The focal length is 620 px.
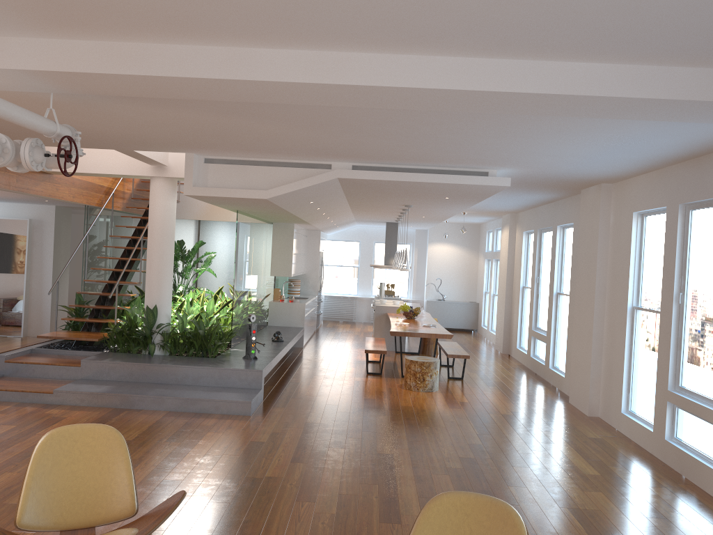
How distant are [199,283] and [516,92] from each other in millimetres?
9676

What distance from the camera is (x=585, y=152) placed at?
529cm

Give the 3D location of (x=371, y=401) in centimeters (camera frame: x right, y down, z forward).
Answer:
(18, 160, 735)

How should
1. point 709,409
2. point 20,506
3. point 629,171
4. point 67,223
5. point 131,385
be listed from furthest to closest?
1. point 67,223
2. point 131,385
3. point 629,171
4. point 709,409
5. point 20,506

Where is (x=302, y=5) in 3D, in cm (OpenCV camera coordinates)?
(-24, -115, 272)

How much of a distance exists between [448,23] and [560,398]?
21.0ft

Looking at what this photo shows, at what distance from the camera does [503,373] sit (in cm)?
971

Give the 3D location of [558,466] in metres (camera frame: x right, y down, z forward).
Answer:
(1.73, 1.71, 5.31)

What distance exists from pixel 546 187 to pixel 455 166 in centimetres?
186

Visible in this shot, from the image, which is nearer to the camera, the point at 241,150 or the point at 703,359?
the point at 703,359

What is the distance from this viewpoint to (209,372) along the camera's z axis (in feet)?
23.1

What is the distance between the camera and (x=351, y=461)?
5158mm

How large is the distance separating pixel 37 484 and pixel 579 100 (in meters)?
3.45

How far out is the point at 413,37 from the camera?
3046mm

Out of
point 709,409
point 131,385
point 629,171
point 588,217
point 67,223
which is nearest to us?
point 709,409

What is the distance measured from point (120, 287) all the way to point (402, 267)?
13.5 feet

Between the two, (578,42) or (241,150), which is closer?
(578,42)

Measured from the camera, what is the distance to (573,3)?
2551mm

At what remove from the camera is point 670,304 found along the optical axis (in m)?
5.62

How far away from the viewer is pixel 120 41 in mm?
3326

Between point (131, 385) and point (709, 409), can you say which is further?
point (131, 385)

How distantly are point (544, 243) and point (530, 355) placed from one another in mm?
1879

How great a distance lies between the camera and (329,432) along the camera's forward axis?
5.98 meters
